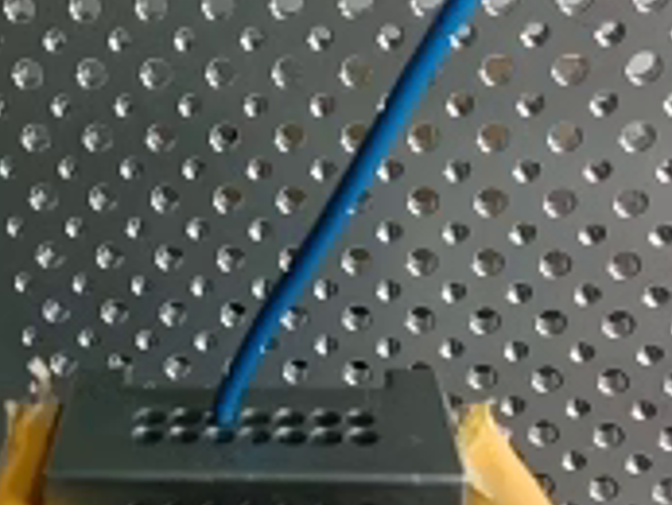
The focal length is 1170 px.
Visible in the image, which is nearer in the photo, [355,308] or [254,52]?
[254,52]

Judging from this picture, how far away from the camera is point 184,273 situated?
14.70 inches

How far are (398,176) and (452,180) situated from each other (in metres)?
0.016

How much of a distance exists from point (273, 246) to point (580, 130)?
0.098 meters

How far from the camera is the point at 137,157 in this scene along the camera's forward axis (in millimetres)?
359

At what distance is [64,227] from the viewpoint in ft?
1.213

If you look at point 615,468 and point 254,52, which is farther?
point 615,468

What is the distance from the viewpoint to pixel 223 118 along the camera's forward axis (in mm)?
352

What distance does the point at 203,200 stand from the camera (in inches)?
14.29

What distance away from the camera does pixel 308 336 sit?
37.9cm

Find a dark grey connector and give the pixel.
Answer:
[258, 452]

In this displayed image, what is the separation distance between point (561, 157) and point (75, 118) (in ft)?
0.480

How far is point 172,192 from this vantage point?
0.365 meters

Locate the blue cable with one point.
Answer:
(402,114)

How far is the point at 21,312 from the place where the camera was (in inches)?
15.08

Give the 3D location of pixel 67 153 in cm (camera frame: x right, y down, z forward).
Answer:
(-8.4, -3.1, 36.0)

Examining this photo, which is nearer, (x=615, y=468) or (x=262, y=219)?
(x=262, y=219)

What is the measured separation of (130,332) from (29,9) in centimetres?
10.9

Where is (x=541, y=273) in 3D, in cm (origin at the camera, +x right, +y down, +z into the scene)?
(6.3, 0.7, 36.6)
